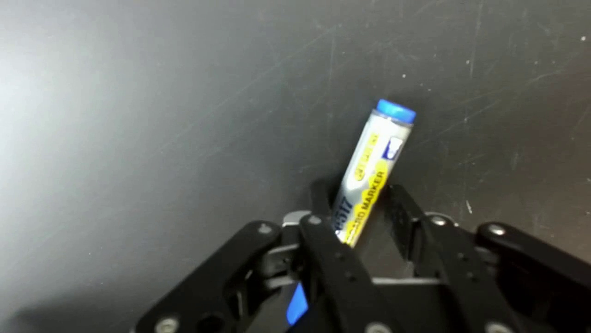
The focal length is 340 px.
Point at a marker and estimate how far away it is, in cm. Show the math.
Position in the image: (369, 162)
Edge pixels: (349, 163), (386, 180)
Span in the image = sqrt((386 - 349)**2 + (180 - 163)**2) = 41 px
Actual span ~ 1.9 cm
Distance = focal length * actual span / span in the image = 340 * 1.9 / 41 = 15.8 cm
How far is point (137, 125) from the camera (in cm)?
15.8
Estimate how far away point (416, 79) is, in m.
0.160
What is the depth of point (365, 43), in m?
0.152
